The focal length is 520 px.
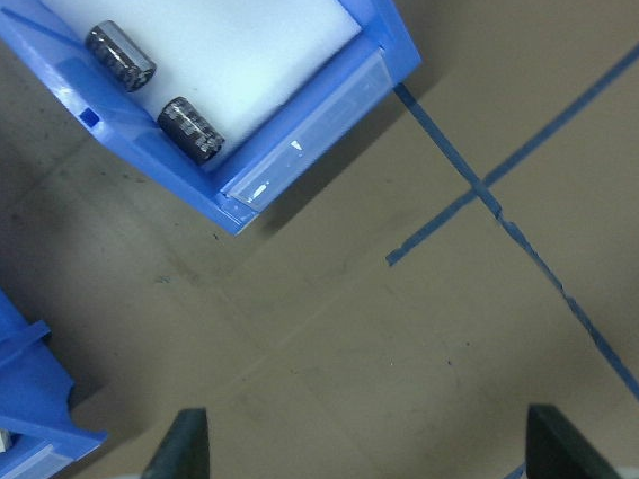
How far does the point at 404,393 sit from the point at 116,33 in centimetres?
38.7

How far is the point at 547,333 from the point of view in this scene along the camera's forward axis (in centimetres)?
47.3

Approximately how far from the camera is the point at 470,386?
1.575 ft

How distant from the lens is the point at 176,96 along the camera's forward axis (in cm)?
41.5

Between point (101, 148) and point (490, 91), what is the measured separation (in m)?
0.339

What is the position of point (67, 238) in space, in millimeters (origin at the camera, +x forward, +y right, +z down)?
(464, -223, -1)

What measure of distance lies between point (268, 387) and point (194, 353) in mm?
75

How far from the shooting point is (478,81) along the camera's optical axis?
17.38 inches

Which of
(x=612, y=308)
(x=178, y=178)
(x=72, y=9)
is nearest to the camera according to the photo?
(x=178, y=178)

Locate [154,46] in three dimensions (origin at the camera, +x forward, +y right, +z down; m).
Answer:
(0.415, -0.131, -0.154)

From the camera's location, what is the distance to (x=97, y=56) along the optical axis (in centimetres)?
39.2

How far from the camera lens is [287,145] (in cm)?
38.7

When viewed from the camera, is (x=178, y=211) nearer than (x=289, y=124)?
No

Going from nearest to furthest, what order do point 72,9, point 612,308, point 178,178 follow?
point 178,178, point 72,9, point 612,308

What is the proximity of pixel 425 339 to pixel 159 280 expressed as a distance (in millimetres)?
245

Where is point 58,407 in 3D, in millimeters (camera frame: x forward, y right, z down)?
(437, -217, 139)

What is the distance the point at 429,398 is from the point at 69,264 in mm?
348

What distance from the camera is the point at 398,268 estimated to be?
1.526 feet

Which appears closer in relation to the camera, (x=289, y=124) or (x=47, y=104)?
(x=289, y=124)

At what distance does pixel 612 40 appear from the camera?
0.436 meters

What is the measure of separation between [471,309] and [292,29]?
0.936 feet

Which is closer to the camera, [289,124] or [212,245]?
[289,124]

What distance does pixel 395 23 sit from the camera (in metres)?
0.358
